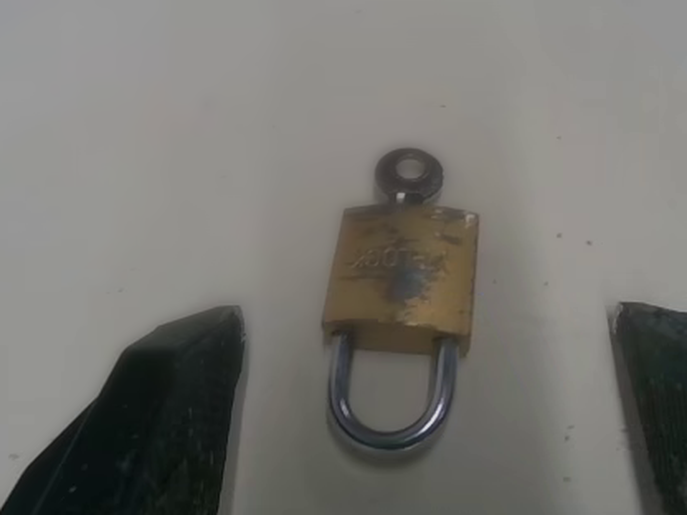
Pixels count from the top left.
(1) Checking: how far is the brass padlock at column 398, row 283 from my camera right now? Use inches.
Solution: roughly 3.9 in
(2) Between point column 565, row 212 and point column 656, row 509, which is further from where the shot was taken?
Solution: point column 565, row 212
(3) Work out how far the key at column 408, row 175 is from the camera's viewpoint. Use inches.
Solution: roughly 4.6 in
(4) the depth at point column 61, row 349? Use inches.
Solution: roughly 4.5 in
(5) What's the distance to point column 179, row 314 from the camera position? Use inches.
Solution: roughly 4.5 in
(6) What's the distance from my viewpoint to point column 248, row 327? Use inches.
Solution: roughly 4.4 in
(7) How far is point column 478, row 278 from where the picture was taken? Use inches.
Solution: roughly 4.4 in
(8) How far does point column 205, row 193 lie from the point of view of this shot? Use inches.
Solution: roughly 5.0 in
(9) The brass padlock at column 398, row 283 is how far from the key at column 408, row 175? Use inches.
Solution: roughly 1.0 in
